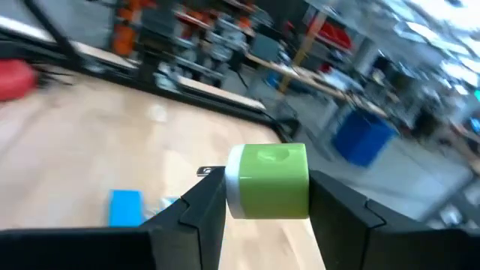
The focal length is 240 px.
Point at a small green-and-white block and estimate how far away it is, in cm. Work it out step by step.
Pixel: (268, 180)
Opposite edges: (267, 144), (267, 218)
Apparent size = 218 - 144 = 74 px
Actual size ≈ 3.0 cm
Distance from the camera = focal length · actual size / apparent size = 240 · 3.0 / 74 = 9.7 cm
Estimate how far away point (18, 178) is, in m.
0.267
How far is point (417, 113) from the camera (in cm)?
466.5
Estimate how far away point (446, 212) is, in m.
2.354
